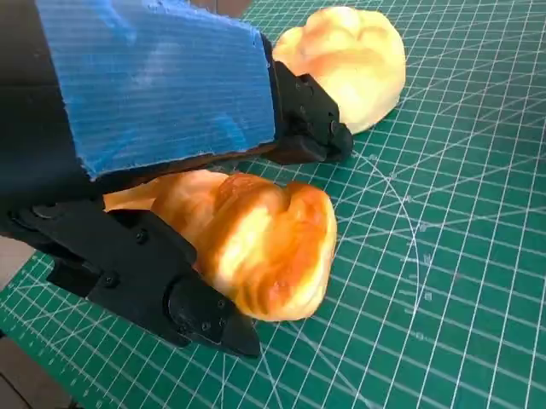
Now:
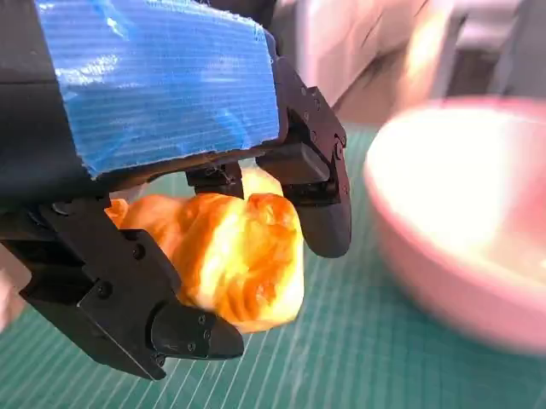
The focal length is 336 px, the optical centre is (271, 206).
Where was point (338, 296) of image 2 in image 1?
[490, 177]
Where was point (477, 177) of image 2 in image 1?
out of view
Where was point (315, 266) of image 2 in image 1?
[448, 132]
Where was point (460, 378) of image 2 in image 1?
out of view
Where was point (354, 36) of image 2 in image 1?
out of view
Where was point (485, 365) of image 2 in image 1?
out of view
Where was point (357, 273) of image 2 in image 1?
[525, 141]
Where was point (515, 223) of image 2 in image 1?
out of view
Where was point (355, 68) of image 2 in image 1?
out of view
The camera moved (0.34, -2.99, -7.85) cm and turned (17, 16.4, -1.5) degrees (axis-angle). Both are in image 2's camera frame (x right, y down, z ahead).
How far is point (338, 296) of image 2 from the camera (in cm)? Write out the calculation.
In image 1: (490, 177)
Lens distortion: small
Corrected for the turn = (490, 177) rotated by (-17, -16.4, 1.5) degrees = (374, 280)
Shift in x = 374 - 338 = 36 px
Pixels from centre = 374 - 271 = 103 px
Depth = (focal length * move right - pixels from centre * move ahead) / shift = (336 * 0.34 - 103 * (-7.85)) / 36 = (114.24 - (-808.55)) / 36 = 922.79 / 36 = 25.6 cm
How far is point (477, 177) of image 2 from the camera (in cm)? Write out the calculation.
In image 1: out of view, so can't triangulate
Depth by eye: about 28.6 cm
